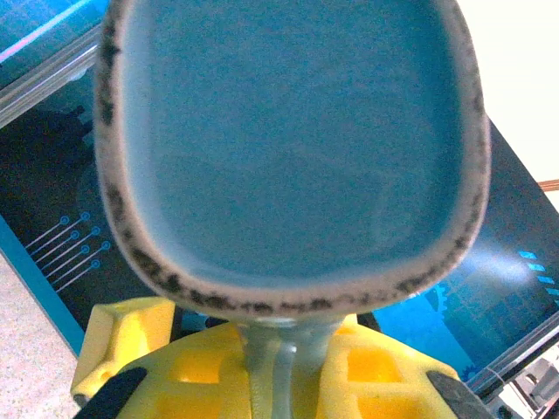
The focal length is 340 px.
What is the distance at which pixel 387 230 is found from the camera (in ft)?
0.211

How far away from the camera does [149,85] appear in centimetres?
6.4

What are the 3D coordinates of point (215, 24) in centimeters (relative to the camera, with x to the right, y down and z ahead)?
(-1.3, -3.6, 6.6)

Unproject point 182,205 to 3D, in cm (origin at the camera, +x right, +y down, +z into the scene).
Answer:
(-1.8, -0.1, 6.3)

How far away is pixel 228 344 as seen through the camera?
72 millimetres

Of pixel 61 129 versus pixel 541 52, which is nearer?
pixel 61 129

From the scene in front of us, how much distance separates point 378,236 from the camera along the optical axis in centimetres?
6.4

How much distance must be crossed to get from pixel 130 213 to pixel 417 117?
2.24 inches

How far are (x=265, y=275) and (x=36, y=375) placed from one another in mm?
633

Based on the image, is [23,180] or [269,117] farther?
[23,180]

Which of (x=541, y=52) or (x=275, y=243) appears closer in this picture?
(x=275, y=243)

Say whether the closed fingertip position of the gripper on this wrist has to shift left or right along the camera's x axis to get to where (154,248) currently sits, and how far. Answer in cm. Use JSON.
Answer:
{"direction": "left", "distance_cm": 2.3}

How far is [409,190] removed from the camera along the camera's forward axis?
6.6 centimetres

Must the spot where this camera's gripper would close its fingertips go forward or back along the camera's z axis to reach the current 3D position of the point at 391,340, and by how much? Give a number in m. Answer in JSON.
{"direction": "back", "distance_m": 0.019}

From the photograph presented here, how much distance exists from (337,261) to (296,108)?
30mm

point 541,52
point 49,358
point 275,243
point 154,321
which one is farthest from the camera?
point 541,52

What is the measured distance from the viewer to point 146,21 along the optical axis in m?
0.063

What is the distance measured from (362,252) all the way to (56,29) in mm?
787

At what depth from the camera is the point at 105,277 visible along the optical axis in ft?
2.265

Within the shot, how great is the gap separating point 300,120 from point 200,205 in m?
0.025

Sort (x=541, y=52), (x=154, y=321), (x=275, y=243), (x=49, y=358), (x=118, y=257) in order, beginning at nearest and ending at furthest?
(x=275, y=243), (x=154, y=321), (x=49, y=358), (x=118, y=257), (x=541, y=52)

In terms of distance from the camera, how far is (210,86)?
0.066m

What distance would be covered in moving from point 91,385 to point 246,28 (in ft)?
0.389

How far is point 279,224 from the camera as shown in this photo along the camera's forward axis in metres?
0.064

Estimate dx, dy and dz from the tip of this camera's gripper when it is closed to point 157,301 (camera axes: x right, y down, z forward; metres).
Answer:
(-0.061, 0.011, 0.074)

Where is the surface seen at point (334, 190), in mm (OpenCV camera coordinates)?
(11, -3, 65)

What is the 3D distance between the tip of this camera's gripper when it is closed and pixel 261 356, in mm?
26
